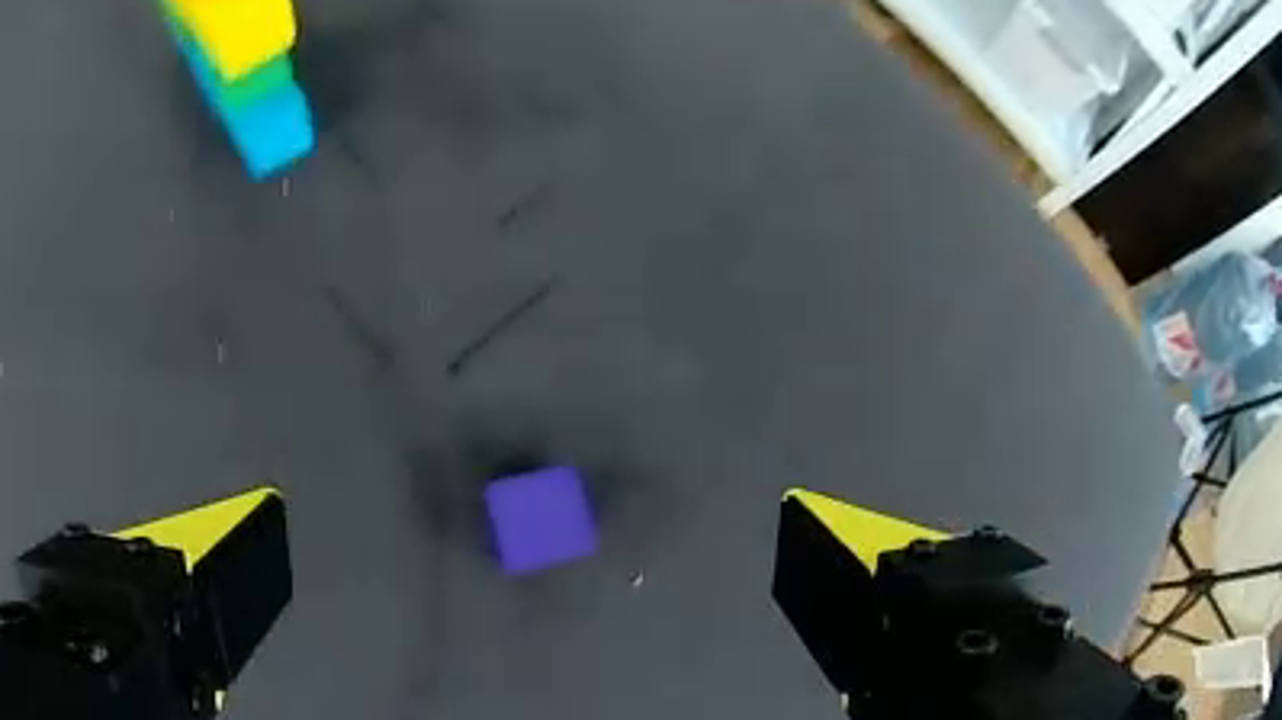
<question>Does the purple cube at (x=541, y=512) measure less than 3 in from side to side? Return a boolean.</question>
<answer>true</answer>
